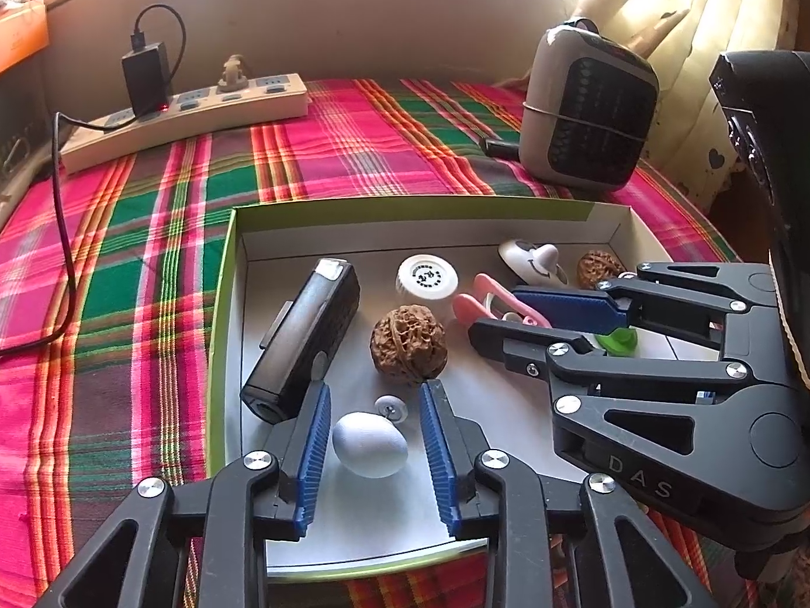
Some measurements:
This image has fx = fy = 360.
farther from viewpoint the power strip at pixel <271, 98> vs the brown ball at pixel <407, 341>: The power strip.
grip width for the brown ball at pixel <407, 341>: 2.7 cm.
